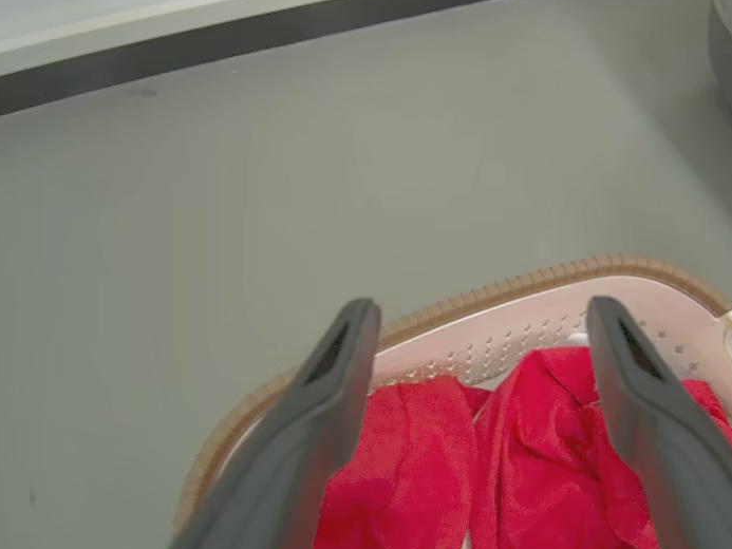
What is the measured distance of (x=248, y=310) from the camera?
43.8 cm

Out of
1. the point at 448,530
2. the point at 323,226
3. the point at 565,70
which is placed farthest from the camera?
the point at 565,70

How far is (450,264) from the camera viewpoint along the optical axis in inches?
17.33

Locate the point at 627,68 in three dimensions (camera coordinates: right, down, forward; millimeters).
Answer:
(293, -235, 533)

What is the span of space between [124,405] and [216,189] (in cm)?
19.8

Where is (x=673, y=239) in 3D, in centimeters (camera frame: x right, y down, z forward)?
(28.0, -3.3, 42.7)

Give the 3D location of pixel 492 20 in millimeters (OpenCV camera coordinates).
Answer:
(148, -300, 584)

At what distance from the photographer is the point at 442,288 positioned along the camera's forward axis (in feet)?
1.41

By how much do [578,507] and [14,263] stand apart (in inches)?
18.65

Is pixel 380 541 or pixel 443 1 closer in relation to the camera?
pixel 380 541

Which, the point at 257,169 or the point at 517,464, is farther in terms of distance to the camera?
the point at 257,169

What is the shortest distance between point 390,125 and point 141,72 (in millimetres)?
259

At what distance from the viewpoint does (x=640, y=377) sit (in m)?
0.08

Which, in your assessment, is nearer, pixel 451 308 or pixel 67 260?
pixel 451 308

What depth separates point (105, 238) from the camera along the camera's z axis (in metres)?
0.48

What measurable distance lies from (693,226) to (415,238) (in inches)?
10.27

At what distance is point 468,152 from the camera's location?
49.7 cm

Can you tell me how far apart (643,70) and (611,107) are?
0.08m

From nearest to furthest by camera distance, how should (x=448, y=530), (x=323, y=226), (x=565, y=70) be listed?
(x=448, y=530), (x=323, y=226), (x=565, y=70)

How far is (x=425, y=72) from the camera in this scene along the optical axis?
55.2 centimetres

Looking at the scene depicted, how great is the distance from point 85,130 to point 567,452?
1.711ft

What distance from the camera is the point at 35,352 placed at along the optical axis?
43.8cm

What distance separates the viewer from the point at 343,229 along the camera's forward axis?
46.8 cm
